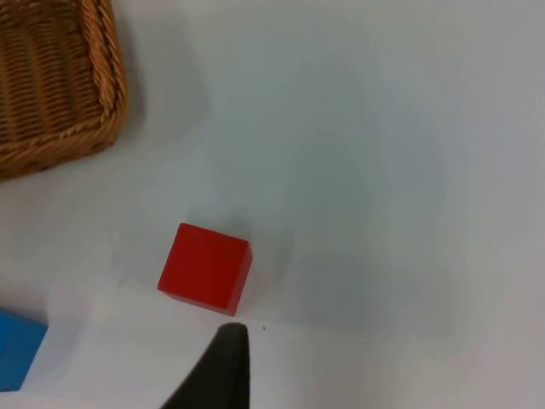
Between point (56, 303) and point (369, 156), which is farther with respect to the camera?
point (369, 156)

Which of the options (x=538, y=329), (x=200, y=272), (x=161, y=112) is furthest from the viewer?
(x=161, y=112)

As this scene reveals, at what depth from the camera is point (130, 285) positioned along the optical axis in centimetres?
39.2

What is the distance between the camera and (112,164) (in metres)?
0.423

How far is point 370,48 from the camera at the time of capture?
451mm

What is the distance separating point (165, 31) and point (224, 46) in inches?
2.15

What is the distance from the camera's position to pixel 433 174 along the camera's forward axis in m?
0.413

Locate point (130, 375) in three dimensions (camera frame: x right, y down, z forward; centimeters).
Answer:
(-10.0, 11.1, 37.2)

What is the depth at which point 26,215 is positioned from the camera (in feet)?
1.349

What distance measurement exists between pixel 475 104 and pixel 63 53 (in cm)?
34.5

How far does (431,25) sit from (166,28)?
0.232 meters

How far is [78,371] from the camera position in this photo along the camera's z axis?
37.4cm

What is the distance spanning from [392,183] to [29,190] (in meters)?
0.289

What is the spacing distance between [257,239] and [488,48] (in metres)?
0.258

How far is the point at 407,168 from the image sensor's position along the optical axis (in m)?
0.416

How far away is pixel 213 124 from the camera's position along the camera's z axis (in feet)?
1.417

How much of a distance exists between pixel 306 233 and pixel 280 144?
7.9cm

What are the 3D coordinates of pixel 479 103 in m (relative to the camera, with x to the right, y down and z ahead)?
(0.172, -0.096, 0.432)

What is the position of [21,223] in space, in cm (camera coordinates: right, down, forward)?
(-19.5, 0.3, 40.9)

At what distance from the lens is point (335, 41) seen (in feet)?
1.488

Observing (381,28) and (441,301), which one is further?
(381,28)

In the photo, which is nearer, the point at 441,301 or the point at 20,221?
the point at 441,301

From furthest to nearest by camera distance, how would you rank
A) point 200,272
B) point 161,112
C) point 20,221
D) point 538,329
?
point 161,112 → point 20,221 → point 538,329 → point 200,272
